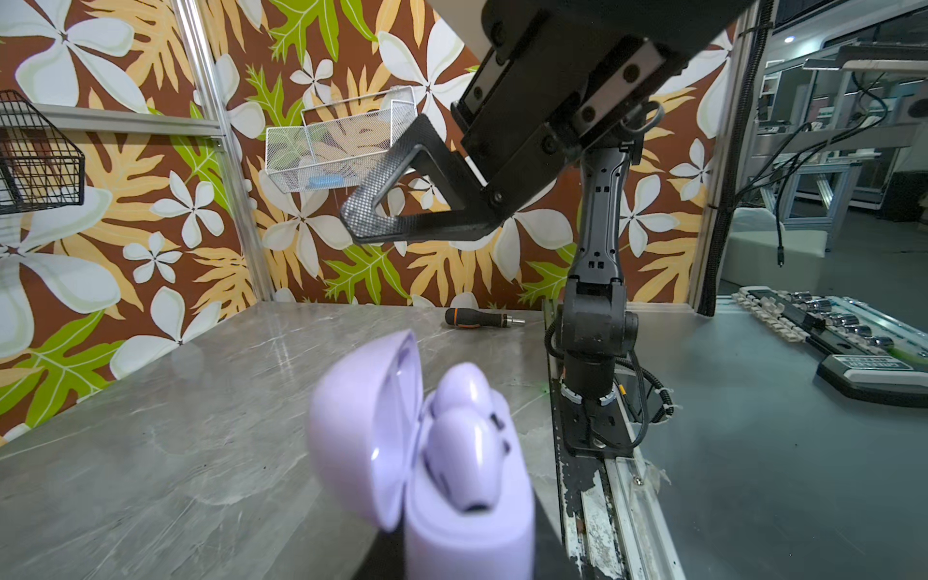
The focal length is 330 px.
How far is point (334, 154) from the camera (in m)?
0.718
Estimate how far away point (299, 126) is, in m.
0.714
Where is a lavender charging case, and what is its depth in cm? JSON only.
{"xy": [369, 417], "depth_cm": 5.3}
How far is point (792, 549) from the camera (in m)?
0.267
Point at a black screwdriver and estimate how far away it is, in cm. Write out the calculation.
Pixel: (459, 317)
Opposite edges: (445, 317), (523, 320)
Apparent size = √((523 − 445)² + (320 − 317)²) = 78 px
True size ≈ 15.2 cm
Depth = focal length × true size / apparent size = 330 × 15.2 / 78 = 64.3 cm
